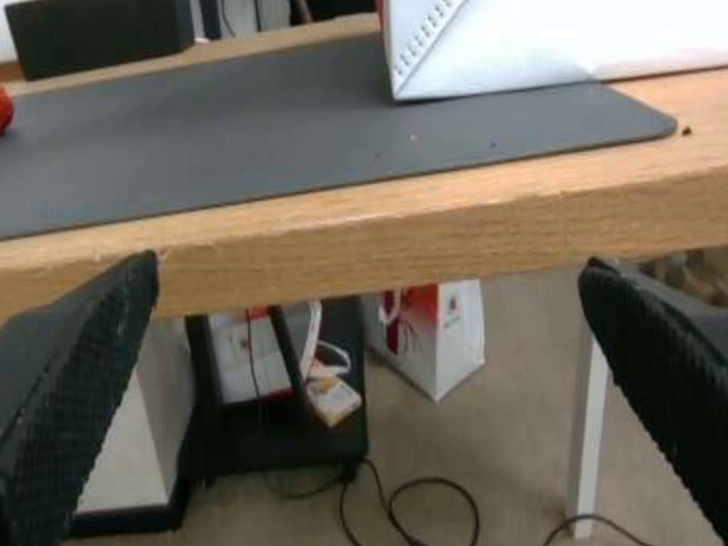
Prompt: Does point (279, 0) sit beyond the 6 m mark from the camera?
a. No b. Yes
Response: a

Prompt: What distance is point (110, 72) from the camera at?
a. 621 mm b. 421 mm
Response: a

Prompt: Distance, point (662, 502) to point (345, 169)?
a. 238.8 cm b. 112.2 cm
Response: b

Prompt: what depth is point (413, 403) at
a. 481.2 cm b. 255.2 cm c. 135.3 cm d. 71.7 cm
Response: c

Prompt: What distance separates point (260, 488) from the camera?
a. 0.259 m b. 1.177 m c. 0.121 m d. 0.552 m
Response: b

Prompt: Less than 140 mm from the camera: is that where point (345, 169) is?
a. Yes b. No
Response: b

